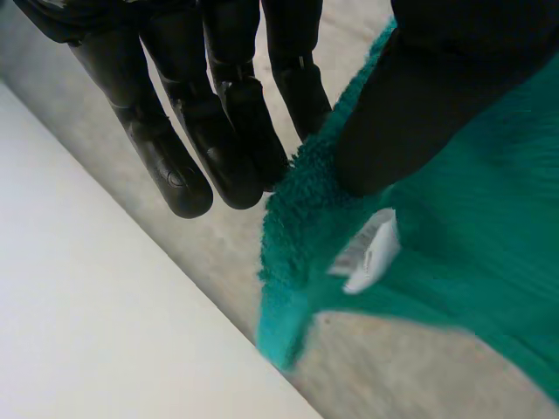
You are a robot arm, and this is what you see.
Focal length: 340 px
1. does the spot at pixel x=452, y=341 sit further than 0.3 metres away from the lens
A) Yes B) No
A) Yes
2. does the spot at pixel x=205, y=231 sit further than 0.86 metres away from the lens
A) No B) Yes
A) No
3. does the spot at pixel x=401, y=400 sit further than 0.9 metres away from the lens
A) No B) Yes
A) No
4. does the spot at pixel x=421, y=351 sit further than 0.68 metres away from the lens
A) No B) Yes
A) No
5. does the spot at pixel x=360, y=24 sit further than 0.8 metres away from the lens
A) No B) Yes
A) No
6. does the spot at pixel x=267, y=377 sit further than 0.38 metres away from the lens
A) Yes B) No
A) Yes
